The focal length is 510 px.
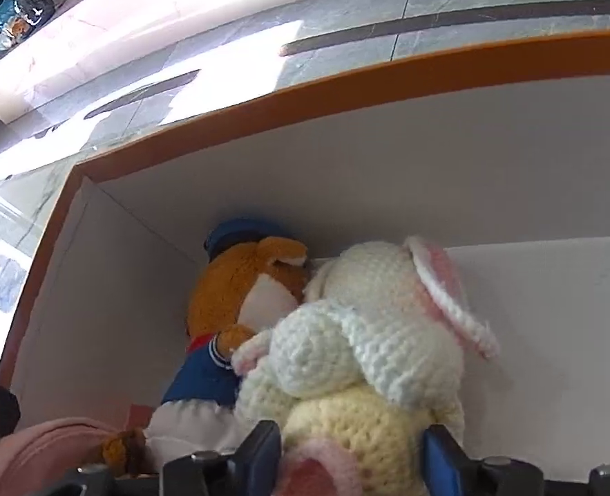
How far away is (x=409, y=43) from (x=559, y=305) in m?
0.94

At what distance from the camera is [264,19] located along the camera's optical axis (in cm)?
135.9

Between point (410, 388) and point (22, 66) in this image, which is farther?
point (22, 66)

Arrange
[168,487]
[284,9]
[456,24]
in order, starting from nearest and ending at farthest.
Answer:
[168,487] < [456,24] < [284,9]

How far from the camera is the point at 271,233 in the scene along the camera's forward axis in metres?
0.24

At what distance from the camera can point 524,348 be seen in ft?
0.67

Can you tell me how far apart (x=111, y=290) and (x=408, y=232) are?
149mm

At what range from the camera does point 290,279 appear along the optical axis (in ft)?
0.72

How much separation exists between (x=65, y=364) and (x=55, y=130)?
1817 mm

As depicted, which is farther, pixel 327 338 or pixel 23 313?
pixel 23 313

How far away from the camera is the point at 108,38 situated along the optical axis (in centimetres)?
160.4

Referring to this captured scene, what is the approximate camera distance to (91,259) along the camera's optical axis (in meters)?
0.24

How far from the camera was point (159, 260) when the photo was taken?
0.28 metres

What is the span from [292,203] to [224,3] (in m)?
1.37

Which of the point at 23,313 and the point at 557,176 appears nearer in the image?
the point at 557,176

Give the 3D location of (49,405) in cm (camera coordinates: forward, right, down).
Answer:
(20.3, -11.6, 6.6)

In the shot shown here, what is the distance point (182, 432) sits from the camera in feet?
0.60

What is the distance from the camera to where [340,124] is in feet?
0.60

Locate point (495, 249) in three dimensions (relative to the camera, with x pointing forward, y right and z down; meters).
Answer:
(0.232, 0.089, -0.001)

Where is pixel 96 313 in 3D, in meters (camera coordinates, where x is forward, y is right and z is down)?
(0.238, -0.103, 0.029)

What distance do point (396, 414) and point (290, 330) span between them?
0.04 metres

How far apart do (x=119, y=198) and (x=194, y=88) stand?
1.18 metres

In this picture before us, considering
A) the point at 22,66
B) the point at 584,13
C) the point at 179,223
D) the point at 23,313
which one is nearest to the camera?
the point at 23,313
